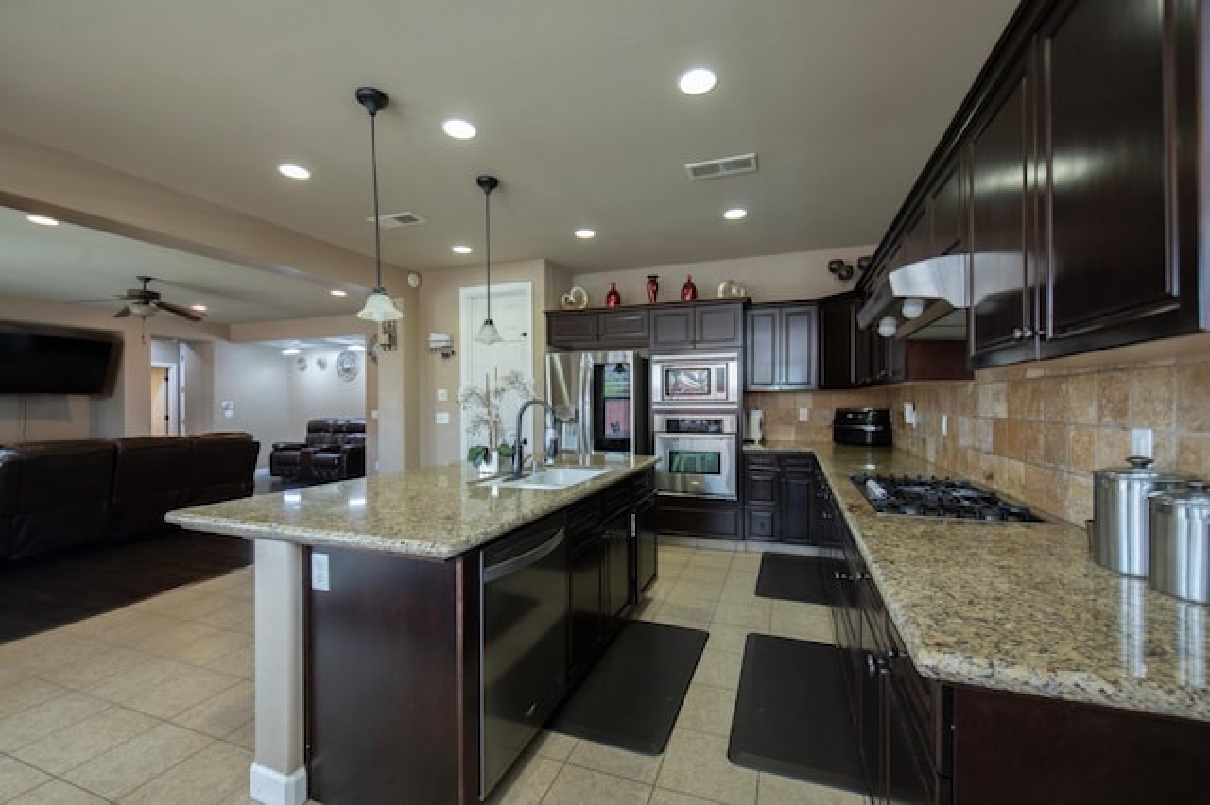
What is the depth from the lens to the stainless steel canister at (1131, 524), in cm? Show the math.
Opposite edges: (1146, 456), (1103, 567)
Actual span across the line of sight ≈ 27.3 cm
Span in pixels = √((1146 − 1103)² + (567 − 456)²) = 119 px
Focal length ≈ 510 px
Depth = focal length × actual span ÷ span in pixels = 510 × 27.3 ÷ 119 = 117.0 cm
